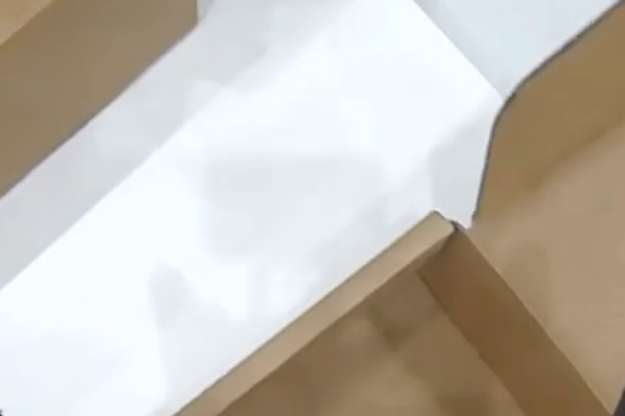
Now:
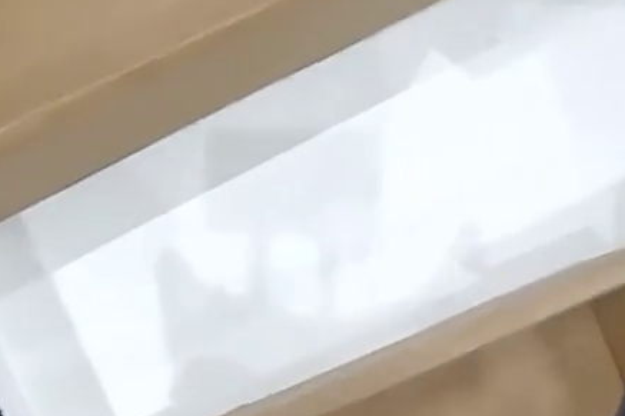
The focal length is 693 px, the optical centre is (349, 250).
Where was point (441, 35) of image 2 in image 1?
[206, 61]
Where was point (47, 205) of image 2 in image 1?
out of view
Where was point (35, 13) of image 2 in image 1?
out of view
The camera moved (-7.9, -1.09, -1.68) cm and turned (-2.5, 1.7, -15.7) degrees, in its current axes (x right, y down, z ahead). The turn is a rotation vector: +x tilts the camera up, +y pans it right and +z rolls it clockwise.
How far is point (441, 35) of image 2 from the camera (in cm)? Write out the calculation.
In image 1: (206, 61)
Lens distortion: small
With the camera's turn undone = (206, 61) rotated by (2.5, -1.7, 15.7) degrees = (244, -8)
Parallax in x = 244 - 441 = -197 px
Pixels from centre = 244 - 349 = -105 px
Depth = (focal length * move right - pixels from centre * move ahead) / parallax = (693 * (-7.9) - (-105) * (-1.68)) / (-197) = (-5474.7 - 176.4) / (-197) = -5651.1 / (-197) = 28.7 cm
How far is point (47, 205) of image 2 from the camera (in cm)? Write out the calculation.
In image 1: out of view, so can't triangulate
Depth ~ 26.3 cm
